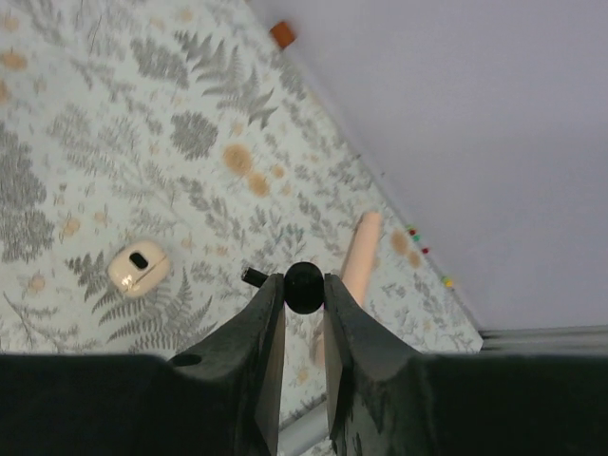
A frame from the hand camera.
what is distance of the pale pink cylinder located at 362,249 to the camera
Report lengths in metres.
I'd estimate 0.56 m.
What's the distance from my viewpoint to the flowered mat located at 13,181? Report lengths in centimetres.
The camera is 36 cm from the flowered mat located at 13,181.
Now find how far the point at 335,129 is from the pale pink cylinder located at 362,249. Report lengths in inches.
Around 8 in.
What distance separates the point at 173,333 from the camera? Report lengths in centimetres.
It's roughly 41 cm from the lens.
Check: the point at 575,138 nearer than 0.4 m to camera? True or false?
false
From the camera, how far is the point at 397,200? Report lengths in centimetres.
That's 67 cm.
